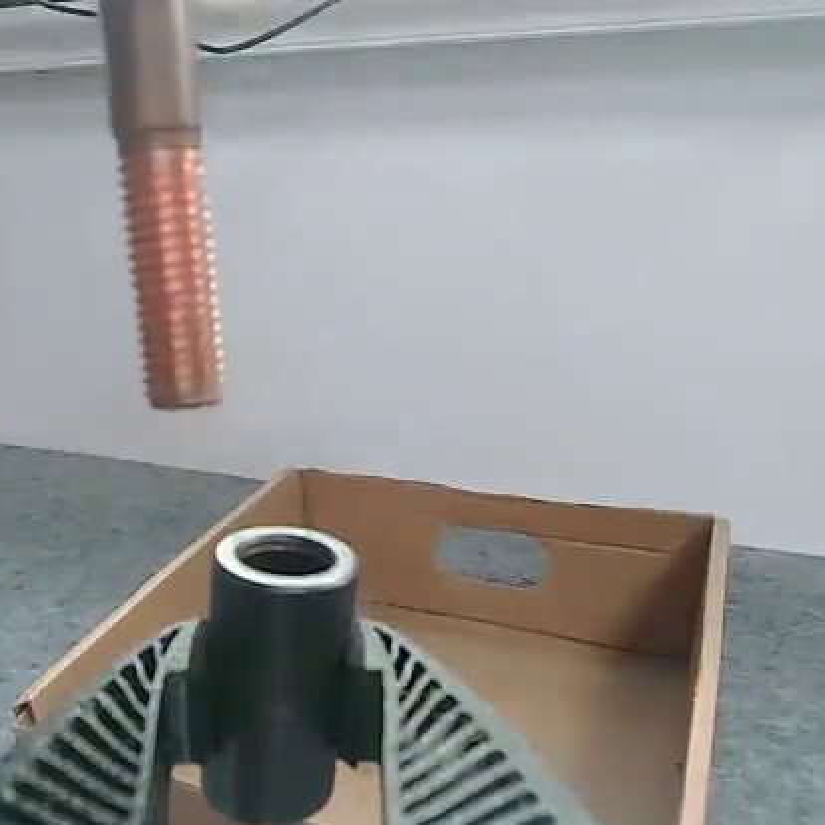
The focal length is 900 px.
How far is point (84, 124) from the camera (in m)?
0.51
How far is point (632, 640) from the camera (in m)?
0.38
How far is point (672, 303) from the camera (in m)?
0.44
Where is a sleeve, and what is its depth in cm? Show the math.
Pixel: (281, 668)
Opposite edges: (281, 527), (281, 824)
Size in the image = 824 - 527 = 297 px
Real size ≈ 3.9 cm
Depth = focal length × real size / size in the image = 900 × 3.9 / 297 = 11.8 cm
